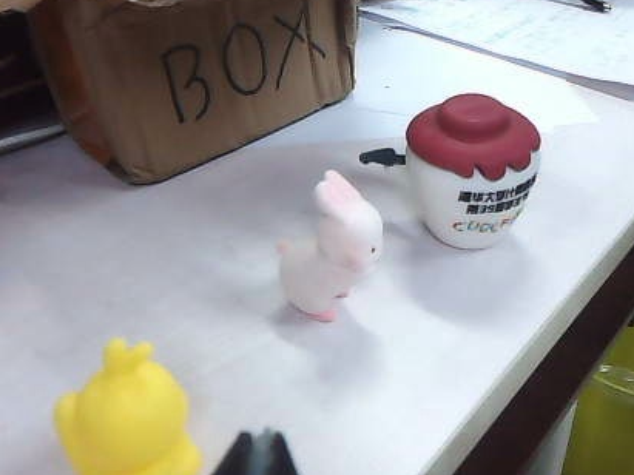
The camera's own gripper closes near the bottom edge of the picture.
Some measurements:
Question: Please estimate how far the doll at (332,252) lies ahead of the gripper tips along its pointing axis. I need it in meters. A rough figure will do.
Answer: 0.18 meters.

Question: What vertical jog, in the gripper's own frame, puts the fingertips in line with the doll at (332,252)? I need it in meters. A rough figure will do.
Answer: 0.09 meters down.

